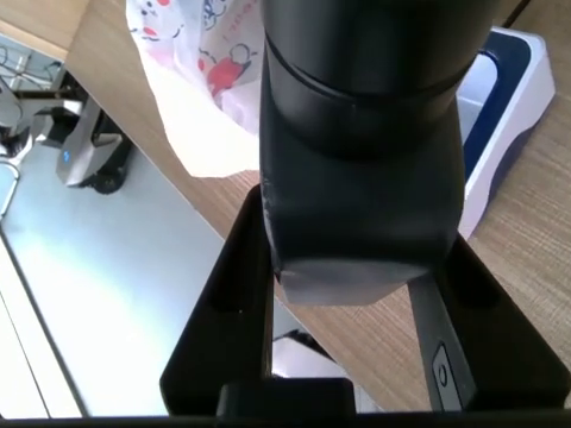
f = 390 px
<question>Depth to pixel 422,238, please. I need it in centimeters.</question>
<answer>Approx. 7.5 cm.</answer>
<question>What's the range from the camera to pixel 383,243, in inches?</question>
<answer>Approx. 3.0 in.</answer>
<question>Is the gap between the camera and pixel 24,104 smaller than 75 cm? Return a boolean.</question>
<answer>False</answer>
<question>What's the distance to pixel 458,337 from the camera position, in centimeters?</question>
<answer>Approx. 7.3 cm.</answer>
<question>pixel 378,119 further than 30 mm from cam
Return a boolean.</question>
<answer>True</answer>
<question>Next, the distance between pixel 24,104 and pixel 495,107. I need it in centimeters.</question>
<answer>Approx. 181.5 cm.</answer>
